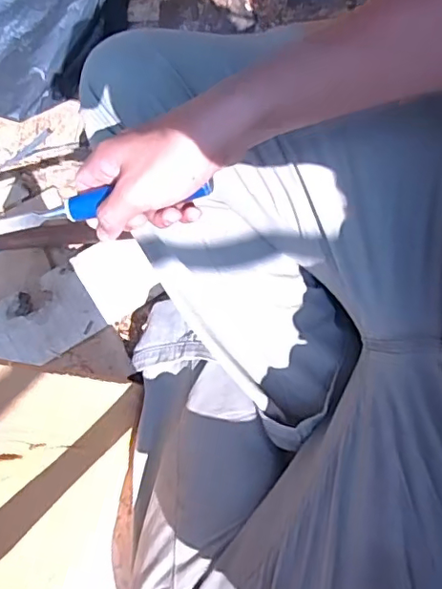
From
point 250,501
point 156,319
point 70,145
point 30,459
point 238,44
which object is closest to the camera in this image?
point 30,459

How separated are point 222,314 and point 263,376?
0.076m

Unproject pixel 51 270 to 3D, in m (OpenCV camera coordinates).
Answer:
(-0.205, -0.031, 0.638)

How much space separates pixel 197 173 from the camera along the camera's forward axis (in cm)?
33.4

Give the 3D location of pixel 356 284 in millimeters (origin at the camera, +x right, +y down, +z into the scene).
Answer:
(112, -11, 471)

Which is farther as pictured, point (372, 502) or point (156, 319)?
point (156, 319)

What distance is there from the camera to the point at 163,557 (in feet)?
1.613

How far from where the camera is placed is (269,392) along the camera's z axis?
0.562 m

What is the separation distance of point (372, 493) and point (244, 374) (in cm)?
14.9

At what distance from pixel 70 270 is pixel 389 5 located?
45.0 centimetres

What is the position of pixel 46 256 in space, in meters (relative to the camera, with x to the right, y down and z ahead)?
(-0.212, -0.048, 0.639)

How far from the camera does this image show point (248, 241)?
0.499 m

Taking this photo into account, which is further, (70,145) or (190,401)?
(70,145)

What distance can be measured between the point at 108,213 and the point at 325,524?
308 mm

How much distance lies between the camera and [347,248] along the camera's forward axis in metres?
0.460

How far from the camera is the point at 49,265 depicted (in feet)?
2.095

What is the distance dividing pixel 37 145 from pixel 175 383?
38.6 cm

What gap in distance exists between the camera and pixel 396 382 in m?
0.475

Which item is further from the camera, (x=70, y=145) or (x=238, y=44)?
(x=70, y=145)

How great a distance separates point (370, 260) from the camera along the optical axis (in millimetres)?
457

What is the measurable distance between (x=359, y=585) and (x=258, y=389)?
17.3cm

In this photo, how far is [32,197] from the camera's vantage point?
70.3cm

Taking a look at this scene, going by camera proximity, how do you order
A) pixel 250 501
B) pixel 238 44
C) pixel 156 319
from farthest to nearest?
1. pixel 156 319
2. pixel 250 501
3. pixel 238 44
